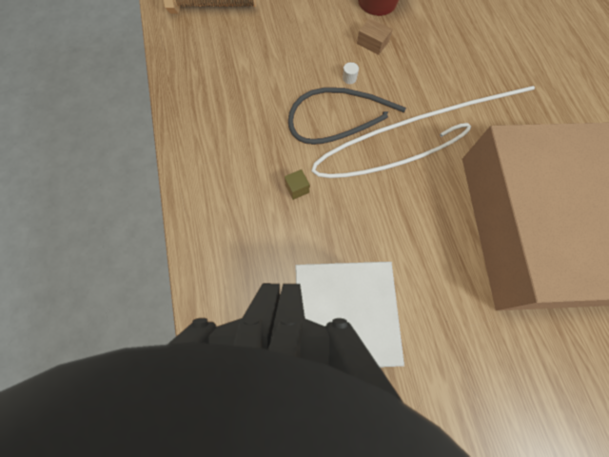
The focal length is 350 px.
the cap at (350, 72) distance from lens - 0.41 m
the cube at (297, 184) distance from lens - 0.36 m
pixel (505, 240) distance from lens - 0.32 m
